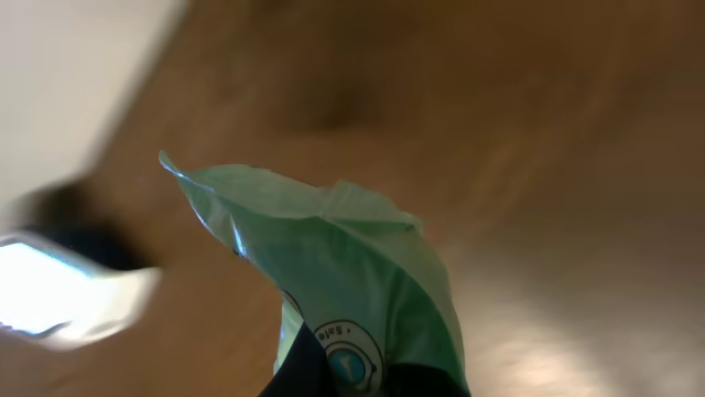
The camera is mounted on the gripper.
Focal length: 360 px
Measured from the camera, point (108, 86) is 35.4 centimetres away.
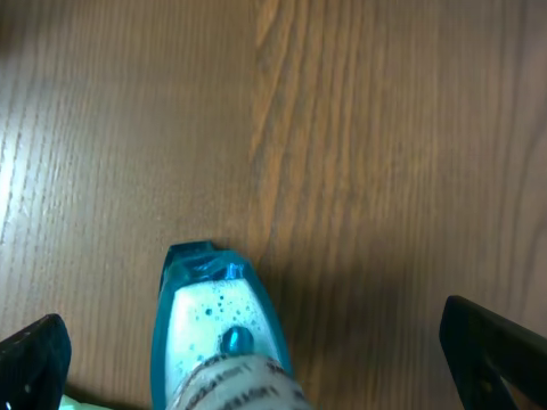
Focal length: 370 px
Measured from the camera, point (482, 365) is 8.1 centimetres away.
